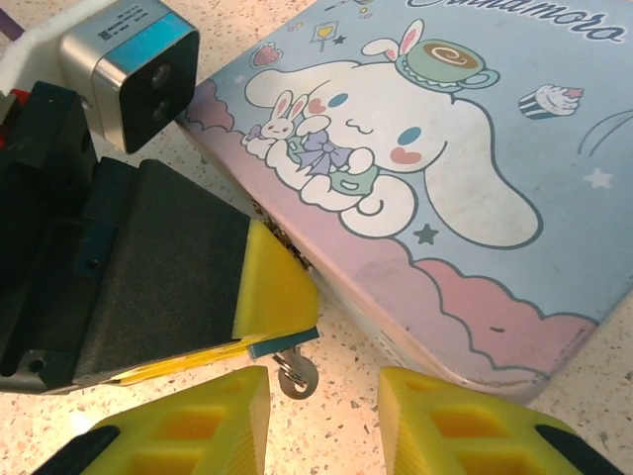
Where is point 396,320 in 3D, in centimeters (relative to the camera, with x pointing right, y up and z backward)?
(1.8, -1.8, -9.0)

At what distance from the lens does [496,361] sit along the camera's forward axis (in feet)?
0.26

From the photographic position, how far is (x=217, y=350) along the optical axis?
0.348 ft

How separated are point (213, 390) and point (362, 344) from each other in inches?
5.05

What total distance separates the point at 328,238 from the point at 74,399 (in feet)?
0.59

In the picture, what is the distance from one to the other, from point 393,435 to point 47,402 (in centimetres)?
20.4

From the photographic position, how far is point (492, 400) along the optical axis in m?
0.07

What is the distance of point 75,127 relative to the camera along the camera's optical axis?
3.77 inches

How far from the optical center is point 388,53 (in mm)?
139

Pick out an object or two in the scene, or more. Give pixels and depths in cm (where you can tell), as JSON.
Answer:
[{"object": "small silver key", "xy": [296, 377]}, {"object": "pale-blue rectangular tin", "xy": [435, 168], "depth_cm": 11.1}]

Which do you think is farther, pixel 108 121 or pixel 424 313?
pixel 108 121

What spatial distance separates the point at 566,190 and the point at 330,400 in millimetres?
140

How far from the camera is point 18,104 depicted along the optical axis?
88mm

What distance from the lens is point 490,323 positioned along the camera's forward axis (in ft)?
0.27

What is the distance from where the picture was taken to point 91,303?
0.312ft

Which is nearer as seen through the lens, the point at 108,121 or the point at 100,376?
the point at 100,376

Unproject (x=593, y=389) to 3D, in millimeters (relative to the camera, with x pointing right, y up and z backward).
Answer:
(128, -69, -178)

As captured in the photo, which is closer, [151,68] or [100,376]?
[100,376]
